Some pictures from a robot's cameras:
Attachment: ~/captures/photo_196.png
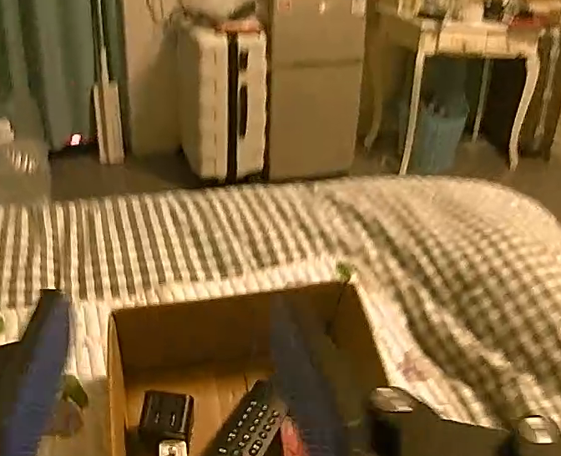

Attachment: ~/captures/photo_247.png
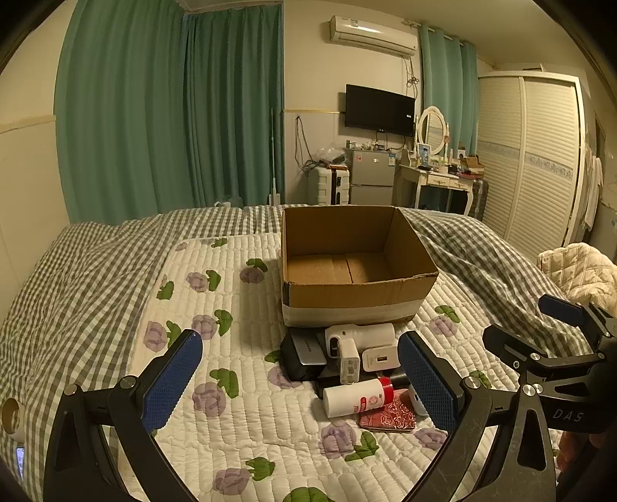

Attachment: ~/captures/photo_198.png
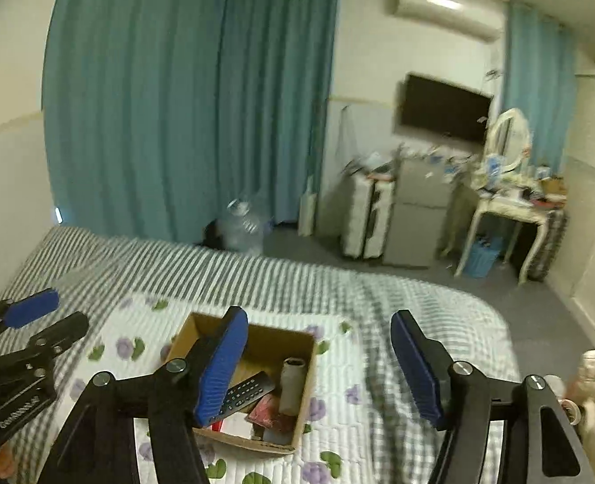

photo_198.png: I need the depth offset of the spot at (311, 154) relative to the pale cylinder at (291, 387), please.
I'd say 176 centimetres.

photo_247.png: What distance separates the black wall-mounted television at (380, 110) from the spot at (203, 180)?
~183 centimetres

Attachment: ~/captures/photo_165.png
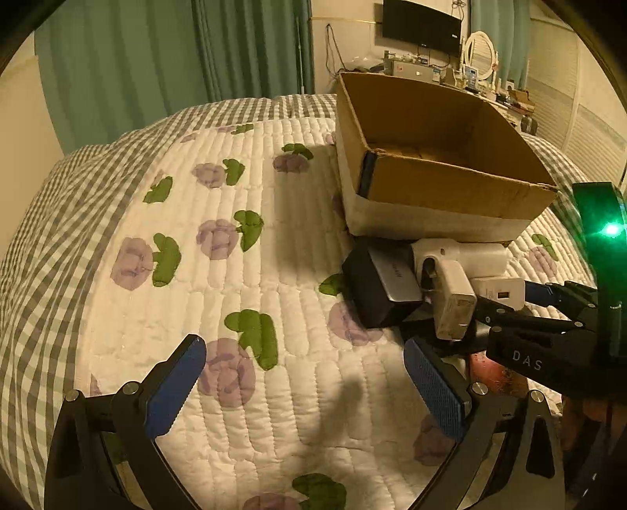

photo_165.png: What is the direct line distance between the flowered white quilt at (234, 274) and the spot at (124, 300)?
About 9 centimetres apart.

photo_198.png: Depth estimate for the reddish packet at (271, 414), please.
Close to 38 centimetres.

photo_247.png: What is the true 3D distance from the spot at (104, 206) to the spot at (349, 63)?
I get 230 centimetres.

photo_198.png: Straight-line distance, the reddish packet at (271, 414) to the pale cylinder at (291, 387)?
6 centimetres or so.

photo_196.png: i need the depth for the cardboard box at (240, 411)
Somewhere near 45 centimetres.

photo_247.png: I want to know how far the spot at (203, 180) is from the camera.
207 centimetres from the camera.

